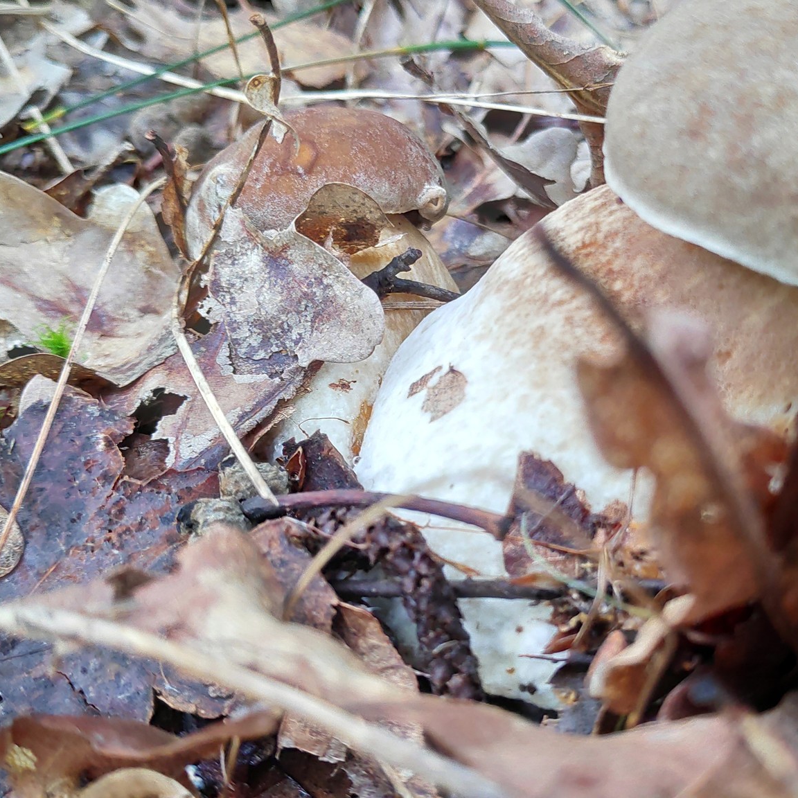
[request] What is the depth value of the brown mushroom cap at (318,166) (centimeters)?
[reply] 22.2
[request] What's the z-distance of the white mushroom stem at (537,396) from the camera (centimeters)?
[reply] 17.3
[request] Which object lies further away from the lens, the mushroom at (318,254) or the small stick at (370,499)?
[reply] mushroom
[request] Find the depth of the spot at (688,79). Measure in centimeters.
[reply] 15.0
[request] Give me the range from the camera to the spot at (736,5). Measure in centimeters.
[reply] 15.8
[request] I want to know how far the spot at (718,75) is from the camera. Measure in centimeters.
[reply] 14.8
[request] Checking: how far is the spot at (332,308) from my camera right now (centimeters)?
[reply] 20.3
